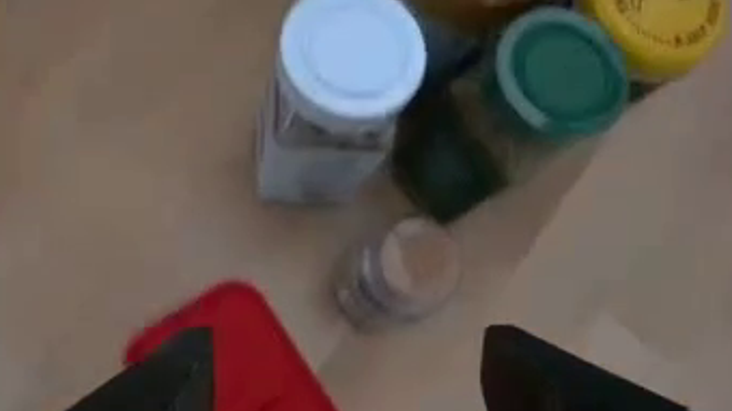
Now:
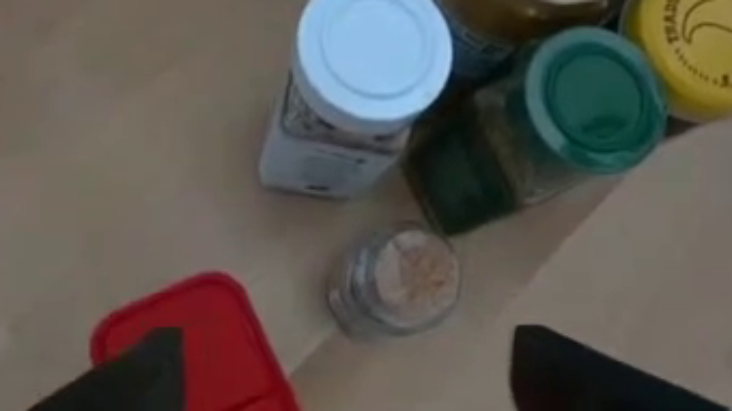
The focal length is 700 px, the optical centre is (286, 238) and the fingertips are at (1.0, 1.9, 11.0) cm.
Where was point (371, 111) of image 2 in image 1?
[359, 109]
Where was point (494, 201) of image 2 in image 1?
[481, 181]
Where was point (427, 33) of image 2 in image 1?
[400, 31]
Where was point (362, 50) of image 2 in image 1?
[344, 53]
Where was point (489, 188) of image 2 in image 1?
[476, 170]
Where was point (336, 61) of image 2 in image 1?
[321, 66]
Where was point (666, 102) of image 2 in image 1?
[627, 68]
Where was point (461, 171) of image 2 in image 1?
[447, 157]
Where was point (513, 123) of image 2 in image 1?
[490, 105]
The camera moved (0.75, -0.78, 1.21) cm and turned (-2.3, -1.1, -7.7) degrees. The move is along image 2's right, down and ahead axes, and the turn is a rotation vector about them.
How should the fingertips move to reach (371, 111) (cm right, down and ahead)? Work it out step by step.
Match in image 1: (359, 109)
Lens distortion: small
Without the rotation = (359, 109) rotated by (2.3, 1.1, 7.7) degrees = (392, 91)
Parallax in x = 392 − 371 = 21 px
Pixels from centre = 392 − 286 = 106 px
Depth = (focal length × move right − pixels from centre × move ahead) / parallax = (700 × 0.75 − 106 × 1.21) / 21 = (525 − 128.26) / 21 = 396.74 / 21 = 18.9 cm
Right of the camera = (x − centre x) × depth / focal length = (371 − 286) × 18.9 / 700 = 2.3 cm
Down from the camera = (y − centre y) × depth / focal length = (111 − 238) × 18.9 / 700 = -3.4 cm
Offset = (right, down, depth) − fingertips = (2.3, -3.4, 18.9) − (1.0, 1.9, 11.0) = (1.3, -5.3, 7.9) cm
Between the fingers? no
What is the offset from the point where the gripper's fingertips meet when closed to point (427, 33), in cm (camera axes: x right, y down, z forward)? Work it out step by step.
Match in image 1: (400, 31)
Lens distortion: small
Without the rotation = (400, 31) rotated by (2.3, 1.1, 7.7) degrees = (444, 18)
Parallax in x = 444 − 427 = 17 px
Pixels from centre = 444 − 286 = 158 px
Depth = (focal length × move right − pixels from centre × move ahead) / parallax = (700 × 0.75 − 158 × 1.21) / 17 = (525 − 191.18) / 17 = 333.82 / 17 = 19.6 cm
Right of the camera = (x − centre x) × depth / focal length = (427 − 286) × 19.6 / 700 = 3.9 cm
Down from the camera = (y − centre y) × depth / focal length = (33 − 238) × 19.6 / 700 = -5.7 cm
Offset = (right, down, depth) − fingertips = (3.9, -5.7, 19.6) − (1.0, 1.9, 11.0) = (2.9, -7.6, 8.6) cm
Between the fingers? no
